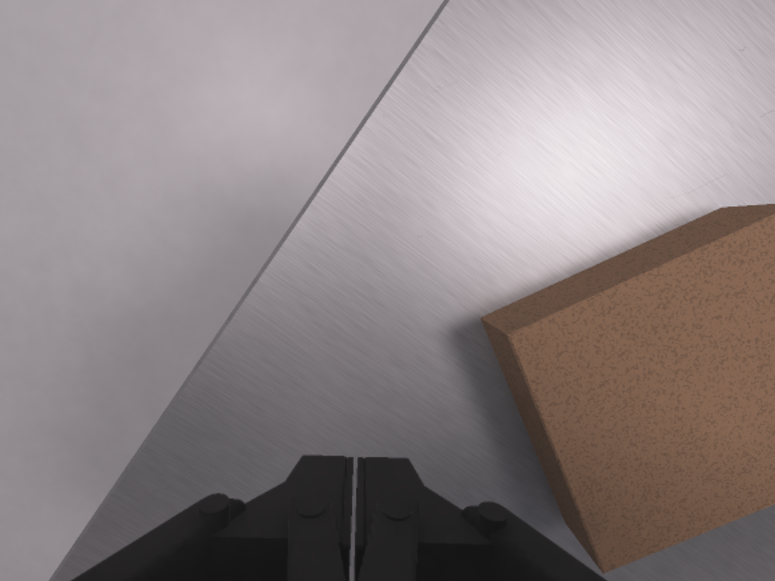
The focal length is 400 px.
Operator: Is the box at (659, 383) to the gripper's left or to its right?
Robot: right
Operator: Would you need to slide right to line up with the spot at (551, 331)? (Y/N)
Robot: Y
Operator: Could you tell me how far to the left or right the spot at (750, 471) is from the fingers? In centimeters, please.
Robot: right by 16.1 centimeters
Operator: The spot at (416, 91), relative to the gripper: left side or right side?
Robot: right
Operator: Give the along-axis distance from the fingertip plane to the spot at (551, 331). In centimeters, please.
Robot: roughly 7.1 centimeters
